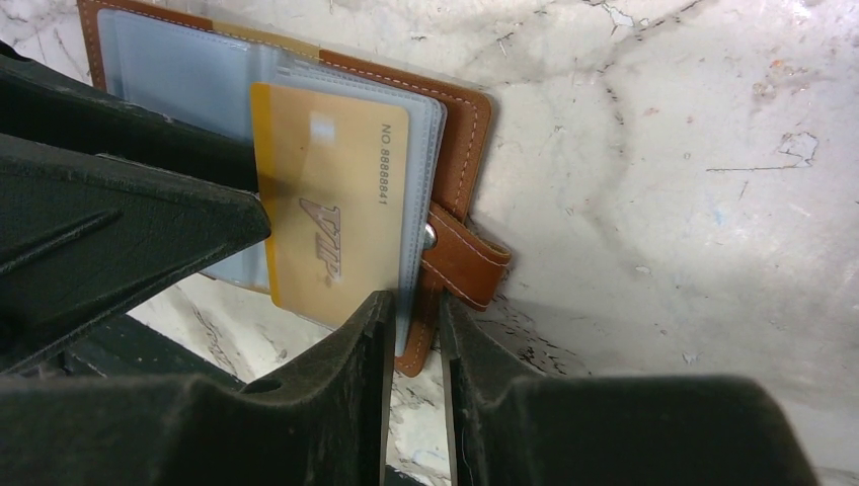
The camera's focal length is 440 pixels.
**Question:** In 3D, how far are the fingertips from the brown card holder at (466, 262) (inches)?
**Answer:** ~1.0 inches

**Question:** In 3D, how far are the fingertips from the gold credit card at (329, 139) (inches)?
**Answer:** ~2.3 inches

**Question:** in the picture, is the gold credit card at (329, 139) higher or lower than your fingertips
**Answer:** higher

